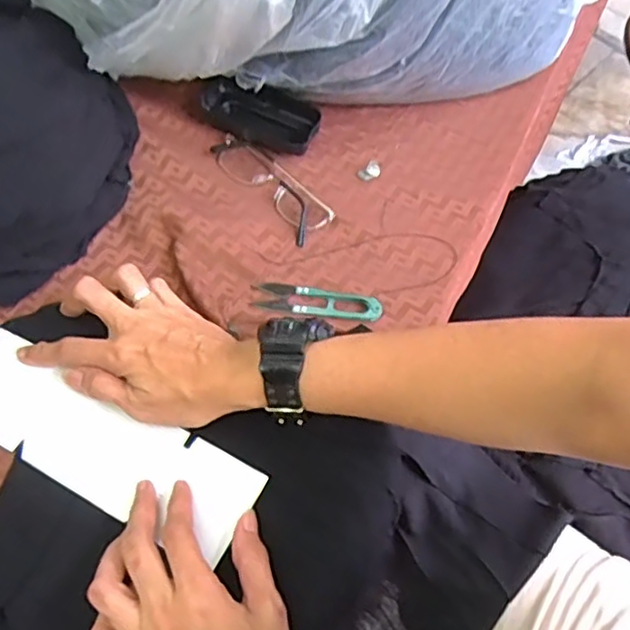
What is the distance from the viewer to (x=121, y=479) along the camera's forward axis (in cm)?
42.3

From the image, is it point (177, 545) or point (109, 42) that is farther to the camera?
point (109, 42)

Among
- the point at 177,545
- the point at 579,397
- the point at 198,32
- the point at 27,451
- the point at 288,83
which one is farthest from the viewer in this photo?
the point at 288,83

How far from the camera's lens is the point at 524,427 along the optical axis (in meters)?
0.355

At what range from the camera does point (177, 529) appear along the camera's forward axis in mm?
375

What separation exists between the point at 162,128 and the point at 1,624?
413mm

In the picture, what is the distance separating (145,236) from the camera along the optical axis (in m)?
0.515

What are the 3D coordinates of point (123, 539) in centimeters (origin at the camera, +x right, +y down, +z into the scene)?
(-11.2, 13.1, 37.1)

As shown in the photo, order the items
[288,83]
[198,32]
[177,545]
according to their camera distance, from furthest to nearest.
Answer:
[288,83]
[198,32]
[177,545]

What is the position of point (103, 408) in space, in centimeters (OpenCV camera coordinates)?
(-14.8, 6.5, 44.2)

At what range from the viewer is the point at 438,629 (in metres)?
0.500

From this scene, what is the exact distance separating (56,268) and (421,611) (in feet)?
1.309

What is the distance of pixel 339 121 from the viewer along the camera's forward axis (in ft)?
1.994

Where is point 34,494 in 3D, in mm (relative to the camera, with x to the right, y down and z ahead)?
(-182, 116, 410)

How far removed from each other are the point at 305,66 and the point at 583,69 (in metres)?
1.034

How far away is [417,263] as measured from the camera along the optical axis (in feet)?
1.726

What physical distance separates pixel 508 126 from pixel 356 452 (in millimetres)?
371

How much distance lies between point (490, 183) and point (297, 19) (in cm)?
22.7

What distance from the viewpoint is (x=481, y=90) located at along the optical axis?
0.607 metres

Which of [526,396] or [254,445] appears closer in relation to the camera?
[526,396]

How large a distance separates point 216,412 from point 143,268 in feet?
0.509

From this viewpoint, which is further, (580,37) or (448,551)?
(580,37)

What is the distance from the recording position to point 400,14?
18.51 inches
